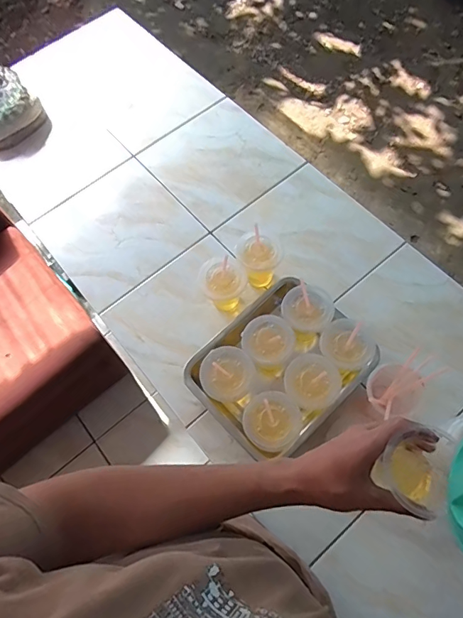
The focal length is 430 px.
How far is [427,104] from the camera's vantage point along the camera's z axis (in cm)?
240.0

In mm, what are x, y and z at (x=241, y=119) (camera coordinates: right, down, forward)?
(26, -481, 1090)

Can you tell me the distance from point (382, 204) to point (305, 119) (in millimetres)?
685

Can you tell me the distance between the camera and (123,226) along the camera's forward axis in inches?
38.53

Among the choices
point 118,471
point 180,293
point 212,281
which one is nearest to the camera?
point 118,471

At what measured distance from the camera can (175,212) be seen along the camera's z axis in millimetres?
981

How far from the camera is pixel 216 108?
3.670 feet

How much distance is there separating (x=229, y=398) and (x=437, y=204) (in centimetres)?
177.2

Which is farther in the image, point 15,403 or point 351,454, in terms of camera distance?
point 15,403

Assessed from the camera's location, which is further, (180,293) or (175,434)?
(175,434)

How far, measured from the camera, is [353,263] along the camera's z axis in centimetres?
90.1

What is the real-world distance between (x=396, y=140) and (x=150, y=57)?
155.2cm

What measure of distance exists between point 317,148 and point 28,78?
151.3 cm

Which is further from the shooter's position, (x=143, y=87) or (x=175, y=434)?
(x=175, y=434)

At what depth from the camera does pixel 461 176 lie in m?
2.14

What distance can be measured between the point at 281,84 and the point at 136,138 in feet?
5.80

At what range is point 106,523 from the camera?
394 millimetres

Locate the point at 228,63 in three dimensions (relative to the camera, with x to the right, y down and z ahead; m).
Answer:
(-0.019, -1.474, 2.577)

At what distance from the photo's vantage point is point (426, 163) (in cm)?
219.7

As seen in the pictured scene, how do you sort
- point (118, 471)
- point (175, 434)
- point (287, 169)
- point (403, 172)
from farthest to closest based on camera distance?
1. point (403, 172)
2. point (175, 434)
3. point (287, 169)
4. point (118, 471)

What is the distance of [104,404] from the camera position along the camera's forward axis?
1487mm

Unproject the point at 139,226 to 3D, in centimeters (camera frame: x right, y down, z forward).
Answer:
(-20.9, -18.8, 97.5)

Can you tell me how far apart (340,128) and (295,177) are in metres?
1.55
